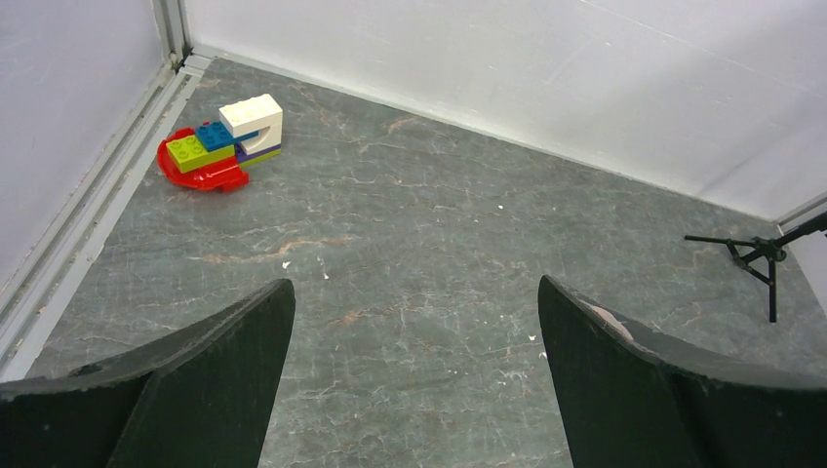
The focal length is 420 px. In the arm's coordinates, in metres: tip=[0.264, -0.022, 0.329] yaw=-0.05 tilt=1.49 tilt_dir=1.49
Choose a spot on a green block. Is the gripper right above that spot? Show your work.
Green block: at (190, 155)
Where the gripper would land: (319, 437)
Error right in the image ≈ -0.183 m
Error up in the image ≈ 0.273 m
Image right, in the arm's axes = (cos(yaw), sin(yaw)) = (cos(-0.05), sin(-0.05)) = (0.999, -0.050)
Image up, in the arm's axes = (-sin(yaw), cos(yaw)) = (0.050, 0.999)
Move = error right × image right + error up × image up = -0.183 × (0.999, -0.050) + 0.273 × (0.050, 0.999) = (-0.169, 0.282) m
Target = tip + move = (0.264, -0.022) + (-0.169, 0.282) = (0.095, 0.260) m
Distance to move = √((-0.169)² + 0.282²) = 0.329 m
Lined up (within 0.02 m)? 0.329 ≥ 0.02, so no
